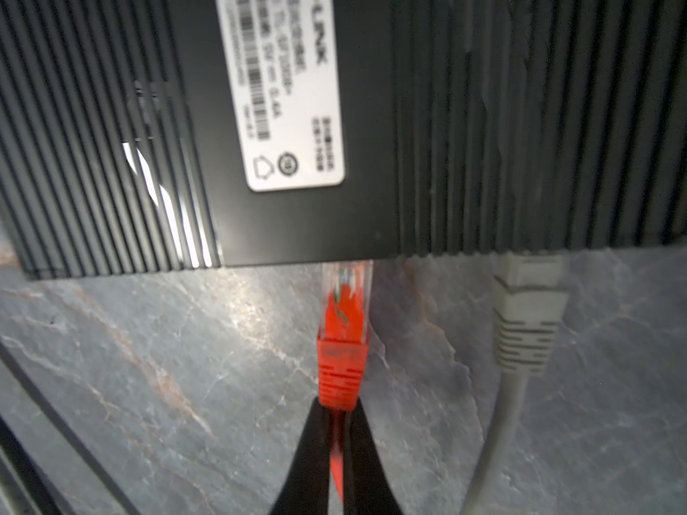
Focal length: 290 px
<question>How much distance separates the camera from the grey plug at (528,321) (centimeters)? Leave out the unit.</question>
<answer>7.0</answer>
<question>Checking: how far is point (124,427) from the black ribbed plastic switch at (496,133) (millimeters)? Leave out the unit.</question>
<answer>164</answer>
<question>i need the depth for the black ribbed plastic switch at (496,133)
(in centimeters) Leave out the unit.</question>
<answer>5.1</answer>
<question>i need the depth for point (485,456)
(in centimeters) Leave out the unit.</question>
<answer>11.0</answer>
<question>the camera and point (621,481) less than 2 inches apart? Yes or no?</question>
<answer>No</answer>
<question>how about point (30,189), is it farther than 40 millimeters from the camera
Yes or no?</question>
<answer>Yes</answer>
